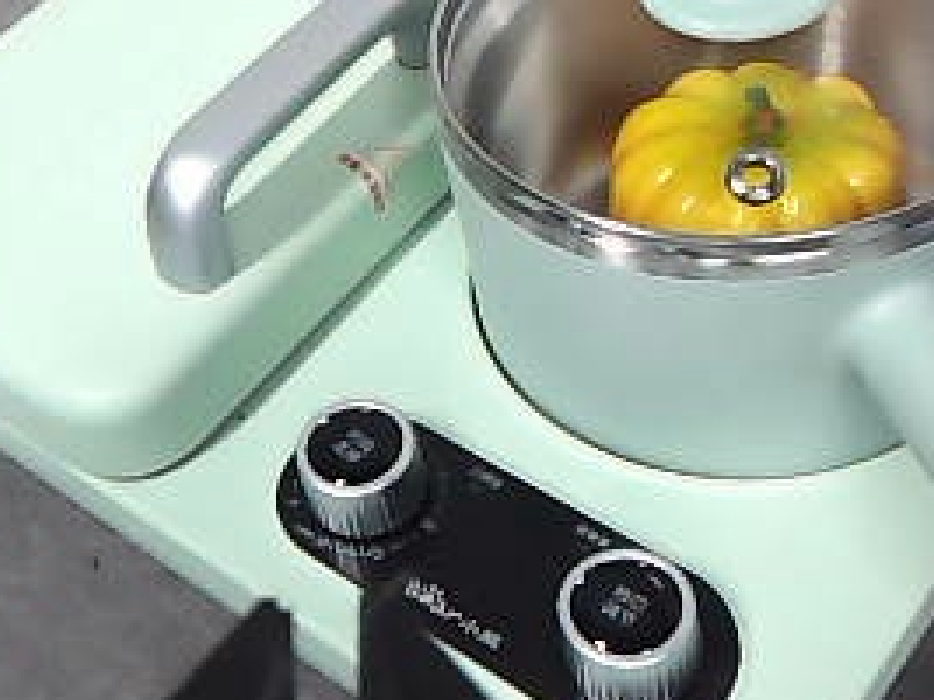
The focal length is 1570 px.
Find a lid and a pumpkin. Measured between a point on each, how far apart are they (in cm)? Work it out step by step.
Lid: at (844, 103), depth: about 42.6 cm
Pumpkin: at (753, 152), depth: about 38.4 cm
Difference across the image: about 3.9 cm
Depth difference = 42.6 - 38.4 = 4.2 cm
Straight-line distance = sqrt(difference across the image^2 + depth difference^2) = sqrt(3.9^2 + 4.2^2) = 5.7 cm
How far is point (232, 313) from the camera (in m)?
0.445
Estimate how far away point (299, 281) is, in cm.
46.0
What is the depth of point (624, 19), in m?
0.444
